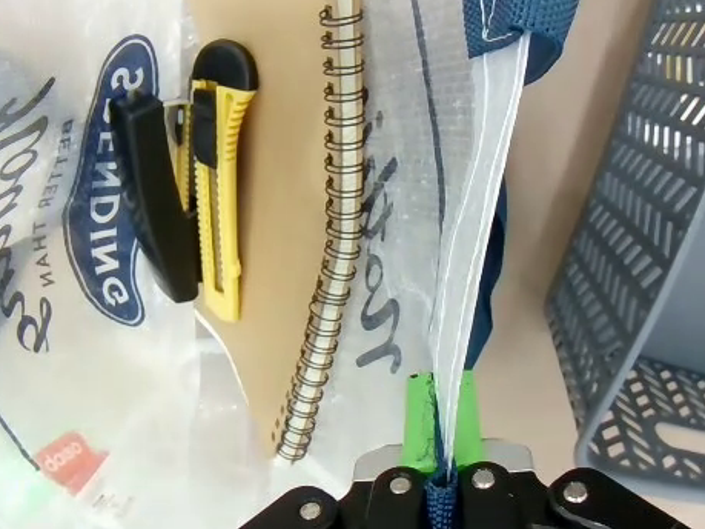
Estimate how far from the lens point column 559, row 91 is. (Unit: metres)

0.277 m.

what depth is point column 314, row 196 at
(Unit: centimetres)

15.6 cm.

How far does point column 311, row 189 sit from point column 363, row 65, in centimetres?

4.1 cm.

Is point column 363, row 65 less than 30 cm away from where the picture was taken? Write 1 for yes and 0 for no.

1

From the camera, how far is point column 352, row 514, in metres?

0.097 m.

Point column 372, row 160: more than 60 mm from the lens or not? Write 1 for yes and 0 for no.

1

